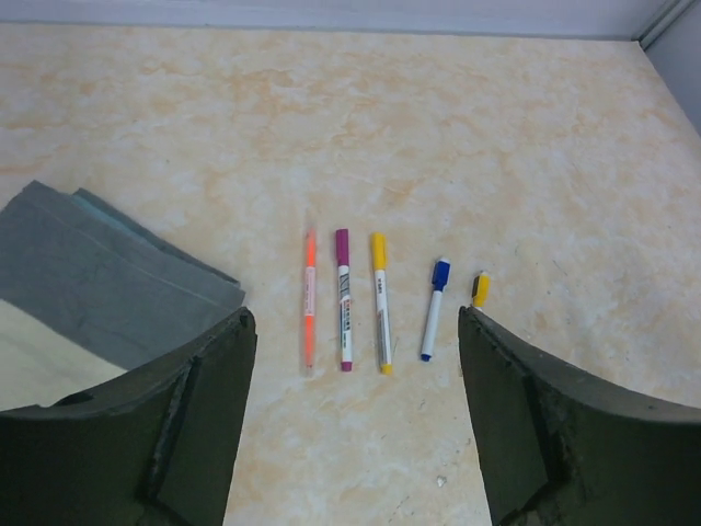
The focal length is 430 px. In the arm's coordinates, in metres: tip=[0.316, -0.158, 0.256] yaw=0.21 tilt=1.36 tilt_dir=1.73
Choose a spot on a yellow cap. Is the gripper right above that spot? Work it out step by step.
Yellow cap: at (378, 241)
Spot straight below the gripper: (297, 415)
Gap right in the image ≈ 0.068 m
Gap up in the image ≈ 0.167 m
Image right, in the arm's axes = (cos(yaw), sin(yaw)) = (cos(0.21), sin(0.21)) = (0.978, 0.208)
Image up, in the arm's axes = (-sin(yaw), cos(yaw)) = (-0.208, 0.978)
Move = gap right × image right + gap up × image up = 0.068 × (0.978, 0.208) + 0.167 × (-0.208, 0.978) = (0.032, 0.177) m
Goal = tip + move = (0.316, -0.158) + (0.032, 0.177) = (0.348, 0.019) m
Distance to move = √(0.032² + 0.177²) = 0.180 m
Lined up (within 0.02 m)? 0.180 ≥ 0.02, so no
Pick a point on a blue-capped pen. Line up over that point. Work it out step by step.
Blue-capped pen: at (441, 269)
Spot straight below the gripper: (297, 415)
Gap right in the image ≈ 0.135 m
Gap up in the image ≈ 0.145 m
Image right, in the arm's axes = (cos(yaw), sin(yaw)) = (cos(0.21), sin(0.21)) = (0.978, 0.208)
Image up, in the arm's axes = (-sin(yaw), cos(yaw)) = (-0.208, 0.978)
Move = gap right × image right + gap up × image up = 0.135 × (0.978, 0.208) + 0.145 × (-0.208, 0.978) = (0.102, 0.170) m
Goal = tip + move = (0.316, -0.158) + (0.102, 0.170) = (0.418, 0.012) m
Distance to move = √(0.102² + 0.170²) = 0.198 m
Already lined up (within 0.02 m)? 0.198 ≥ 0.02, so no
